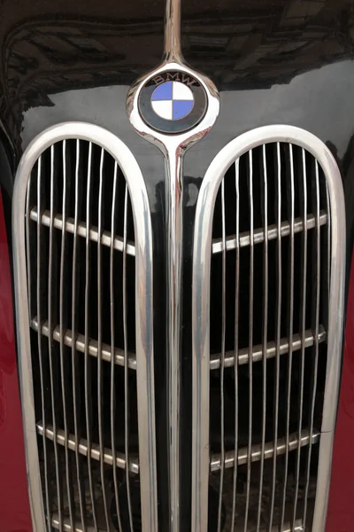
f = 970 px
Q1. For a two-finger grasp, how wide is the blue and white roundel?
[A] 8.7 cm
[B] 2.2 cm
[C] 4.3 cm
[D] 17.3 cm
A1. C

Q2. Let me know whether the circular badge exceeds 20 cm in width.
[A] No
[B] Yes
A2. A

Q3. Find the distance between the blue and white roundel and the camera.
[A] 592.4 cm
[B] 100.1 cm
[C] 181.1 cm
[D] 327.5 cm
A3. B

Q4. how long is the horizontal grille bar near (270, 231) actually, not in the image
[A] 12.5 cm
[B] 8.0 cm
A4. A

